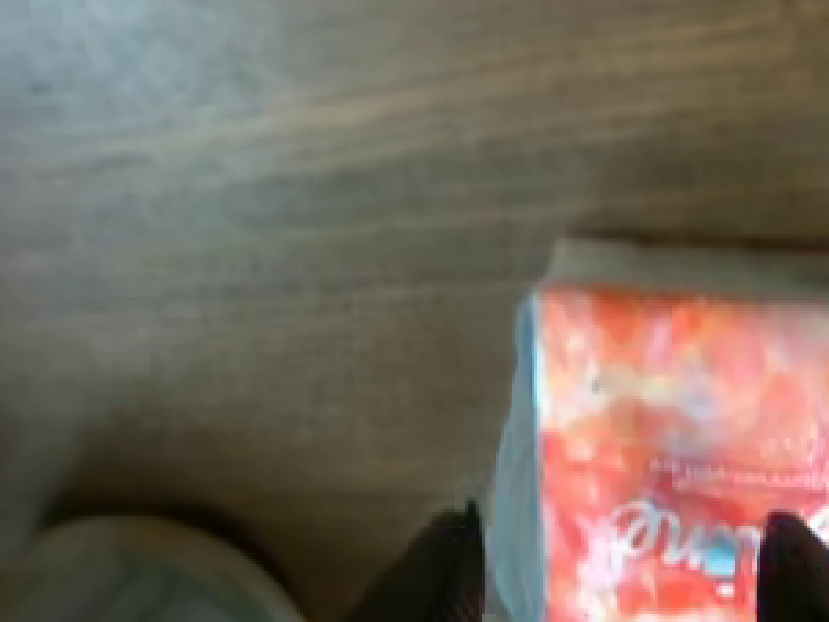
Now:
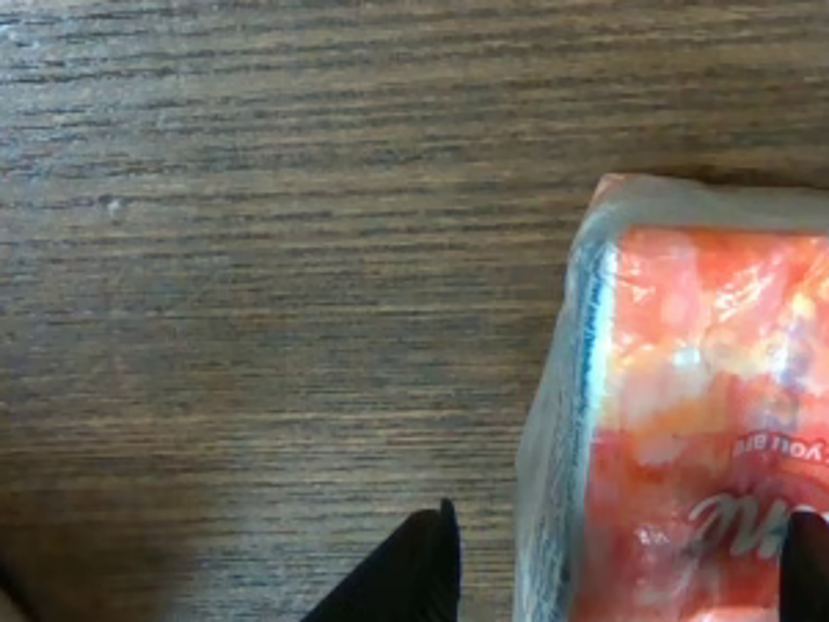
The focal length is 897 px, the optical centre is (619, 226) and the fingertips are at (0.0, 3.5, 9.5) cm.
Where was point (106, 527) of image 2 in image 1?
[347, 535]
